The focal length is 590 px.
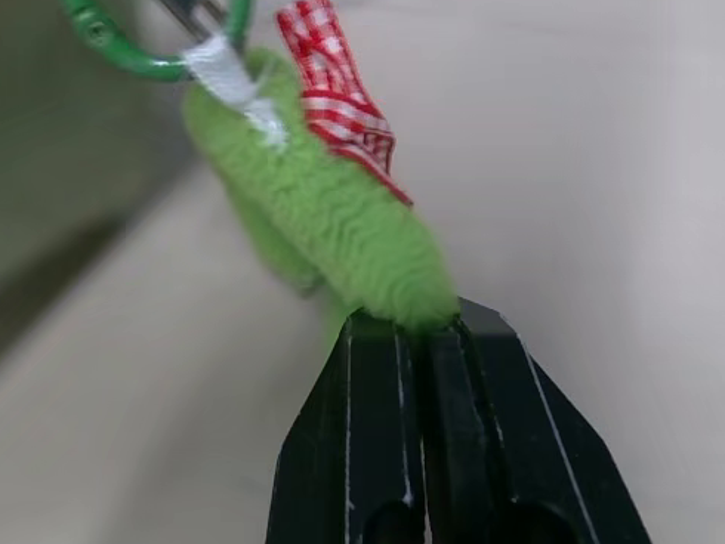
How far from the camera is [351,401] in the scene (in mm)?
66

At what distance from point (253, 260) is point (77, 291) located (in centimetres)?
4.0

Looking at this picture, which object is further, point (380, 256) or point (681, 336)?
point (681, 336)

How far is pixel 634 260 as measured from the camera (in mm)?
127

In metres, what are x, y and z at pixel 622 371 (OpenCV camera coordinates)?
(0.049, 0.019, 0.111)

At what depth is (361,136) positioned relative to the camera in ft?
0.303

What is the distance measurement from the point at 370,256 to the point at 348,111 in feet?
0.081

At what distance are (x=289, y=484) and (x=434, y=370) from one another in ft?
0.072

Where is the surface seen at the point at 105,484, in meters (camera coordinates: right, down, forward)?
(-0.044, 0.037, 0.100)

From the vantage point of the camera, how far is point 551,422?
0.064 meters

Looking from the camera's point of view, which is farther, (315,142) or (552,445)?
(315,142)

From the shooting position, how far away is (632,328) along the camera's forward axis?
0.117m

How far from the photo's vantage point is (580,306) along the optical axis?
120 mm

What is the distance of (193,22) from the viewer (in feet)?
0.303

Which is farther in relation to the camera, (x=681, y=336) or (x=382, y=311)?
(x=681, y=336)

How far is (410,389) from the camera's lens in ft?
0.223

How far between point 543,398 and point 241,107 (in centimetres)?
6.2

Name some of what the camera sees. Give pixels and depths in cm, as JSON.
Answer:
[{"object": "green plush keychain", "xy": [320, 210], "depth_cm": 8.6}]
